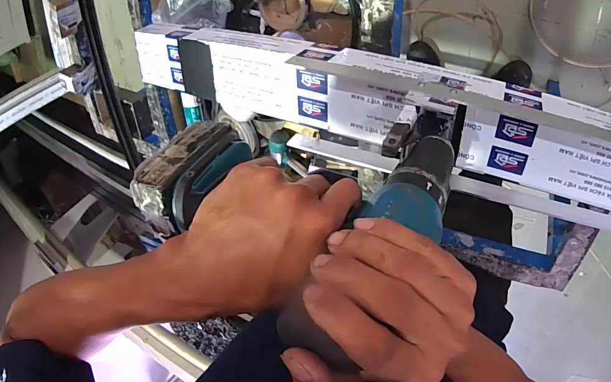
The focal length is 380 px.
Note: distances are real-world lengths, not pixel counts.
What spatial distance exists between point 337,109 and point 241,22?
30.2 centimetres

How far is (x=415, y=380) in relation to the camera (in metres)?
0.186

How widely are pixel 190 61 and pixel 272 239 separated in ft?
1.357

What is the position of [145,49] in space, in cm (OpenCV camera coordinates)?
(-27.8, -22.8, 57.5)

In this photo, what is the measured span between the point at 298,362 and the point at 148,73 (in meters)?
0.573

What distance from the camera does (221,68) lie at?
52.0 cm

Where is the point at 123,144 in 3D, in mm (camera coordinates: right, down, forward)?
(-460, -102, 878)

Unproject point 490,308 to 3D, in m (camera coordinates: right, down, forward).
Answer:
(0.268, 0.184, 0.505)

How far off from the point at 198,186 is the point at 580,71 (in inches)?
45.35

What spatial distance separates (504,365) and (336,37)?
48.5 cm

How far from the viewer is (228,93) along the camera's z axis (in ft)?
1.779

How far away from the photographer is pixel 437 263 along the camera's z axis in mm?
207

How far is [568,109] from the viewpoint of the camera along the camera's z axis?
1.084 ft

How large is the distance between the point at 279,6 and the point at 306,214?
18.42 inches

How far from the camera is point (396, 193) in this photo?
0.257 metres

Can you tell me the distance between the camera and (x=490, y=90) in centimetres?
36.2

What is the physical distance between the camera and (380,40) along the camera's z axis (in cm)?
43.1

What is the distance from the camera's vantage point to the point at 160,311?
24.2 centimetres
